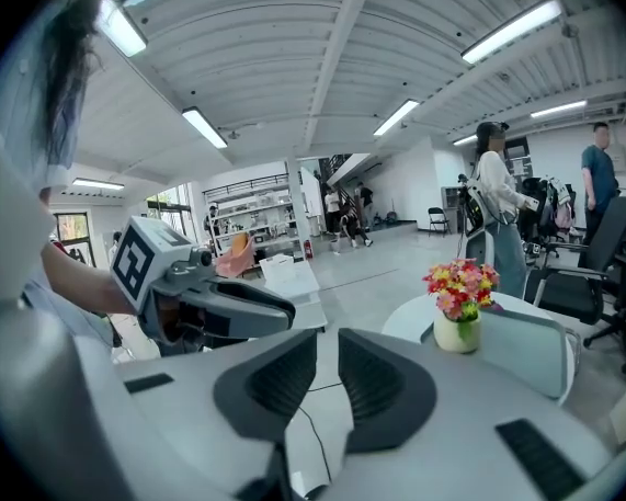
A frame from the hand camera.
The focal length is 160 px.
[request] Work out how far point [436, 116] is from the camera's viewpoint.
A. 237 cm B. 810 cm C. 438 cm
[reply] A
[request] Work out how far point [296, 234] is from the camera's viewpoint.
A. 753 cm B. 189 cm C. 377 cm
[reply] C
[request] Work out how far point [280, 217] is from the camera's viewpoint.
A. 364 cm B. 90 cm C. 731 cm D. 181 cm
[reply] A
[request] Work out how far point [396, 354] is from the camera's viewpoint.
A. 3 cm B. 6 cm
[reply] B
[request] Work out how far point [416, 124] is from the camera's viewpoint.
A. 125 cm B. 523 cm C. 256 cm
[reply] C
[request] Work out how far point [466, 273] is from the camera's viewpoint.
A. 52 cm B. 244 cm C. 113 cm D. 24 cm
[reply] D
